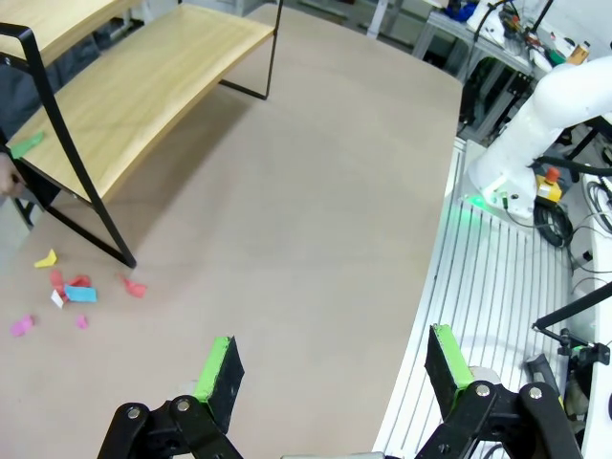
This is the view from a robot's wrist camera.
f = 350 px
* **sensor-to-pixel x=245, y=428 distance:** 377 mm
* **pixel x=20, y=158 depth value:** 313 mm
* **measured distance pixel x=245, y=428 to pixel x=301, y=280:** 216 mm
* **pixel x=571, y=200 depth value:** 1003 mm
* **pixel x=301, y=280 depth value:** 484 mm
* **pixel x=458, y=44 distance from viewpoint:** 2102 mm
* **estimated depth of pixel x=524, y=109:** 657 mm
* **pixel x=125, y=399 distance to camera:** 361 mm
